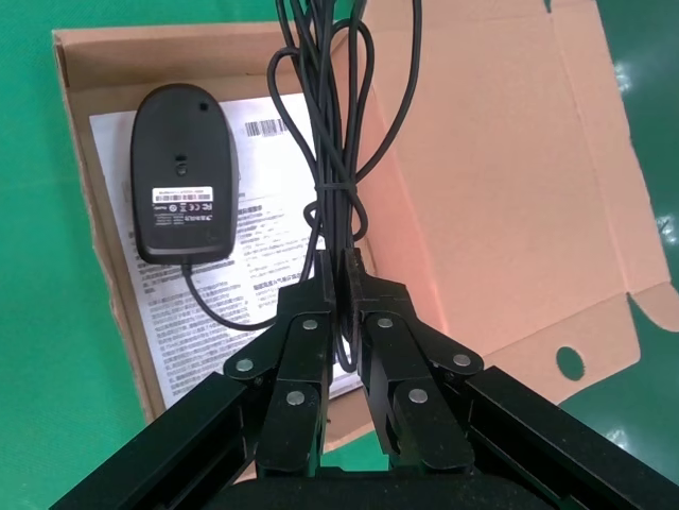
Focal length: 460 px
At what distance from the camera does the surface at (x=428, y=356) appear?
~10.5 cm.
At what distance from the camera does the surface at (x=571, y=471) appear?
~7.9 cm.
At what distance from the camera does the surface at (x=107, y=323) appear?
~25.9 cm.
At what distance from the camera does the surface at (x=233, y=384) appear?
~9.3 cm.
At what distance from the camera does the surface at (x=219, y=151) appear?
~27.3 cm.
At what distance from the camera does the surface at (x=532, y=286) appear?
~33.8 cm.
